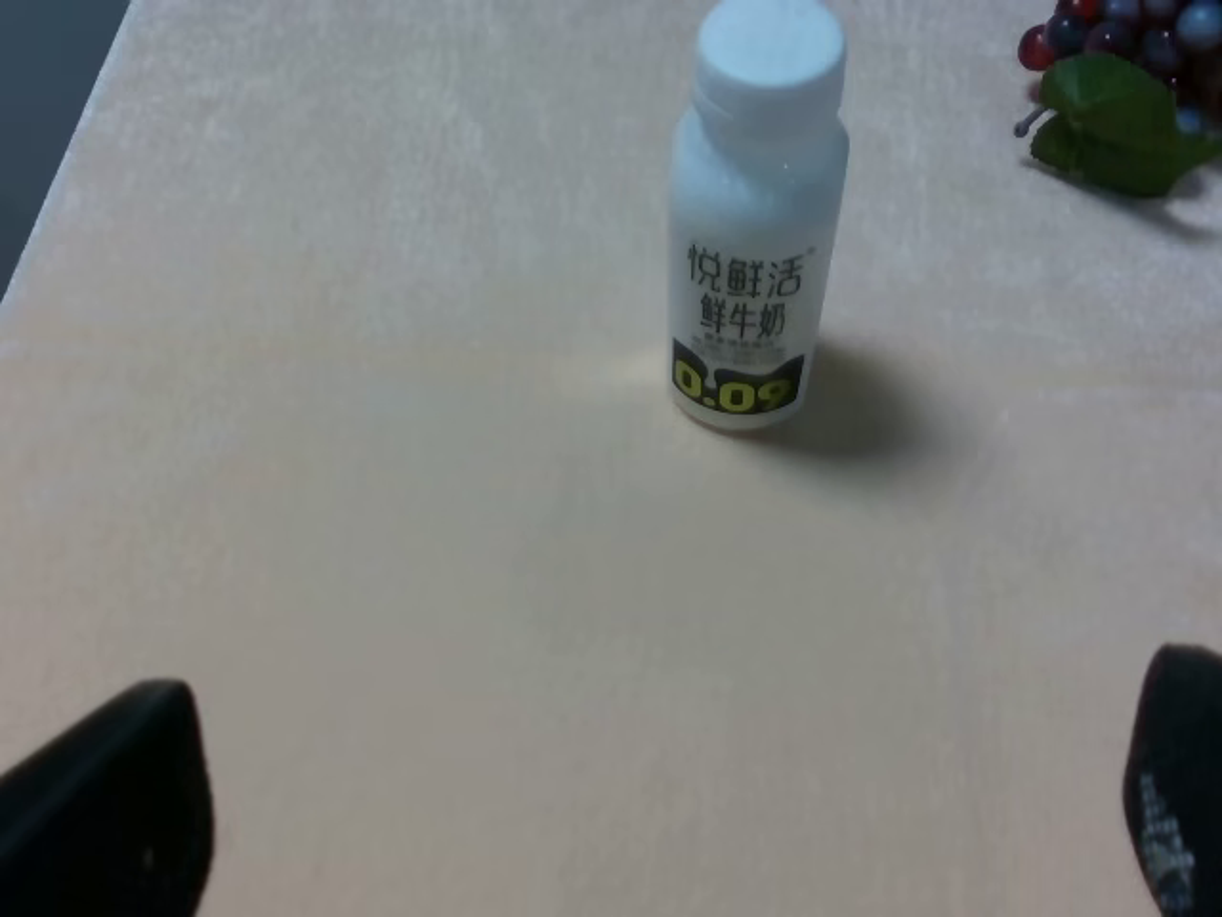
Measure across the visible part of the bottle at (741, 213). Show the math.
Real size ≈ 4.8 cm
Endpoints: (670, 207), (837, 221)
Size in the image = √((837 − 670)² + (221 − 207)²) = 168 px
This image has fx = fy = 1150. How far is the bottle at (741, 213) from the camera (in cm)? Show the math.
Distance from the camera = focal length × real size / size in the image = 1150 × 4.8 / 168 = 32.9 cm
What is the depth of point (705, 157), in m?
0.315
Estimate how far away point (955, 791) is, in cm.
32.6
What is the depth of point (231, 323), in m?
0.437
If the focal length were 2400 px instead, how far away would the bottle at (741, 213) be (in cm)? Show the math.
Distance from the camera = focal length × real size / size in the image = 2400 × 4.8 / 168 = 68.6 cm
